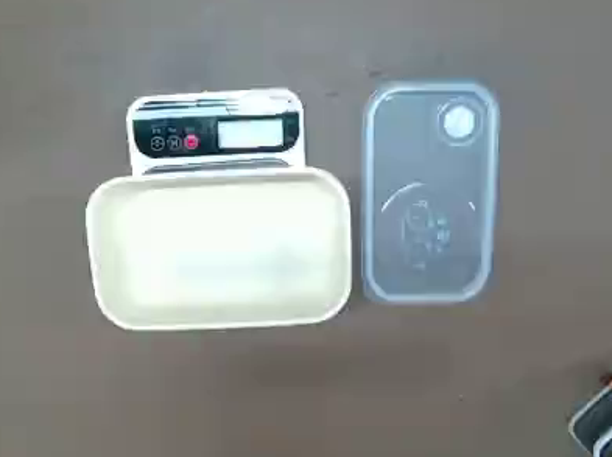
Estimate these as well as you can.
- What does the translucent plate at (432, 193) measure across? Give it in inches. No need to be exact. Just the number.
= 5
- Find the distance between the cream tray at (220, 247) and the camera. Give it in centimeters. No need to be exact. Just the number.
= 50
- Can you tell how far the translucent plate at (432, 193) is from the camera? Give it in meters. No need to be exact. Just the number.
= 0.53
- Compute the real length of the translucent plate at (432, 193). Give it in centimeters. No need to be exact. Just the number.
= 19
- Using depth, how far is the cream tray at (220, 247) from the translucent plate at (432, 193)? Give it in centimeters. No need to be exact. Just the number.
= 19
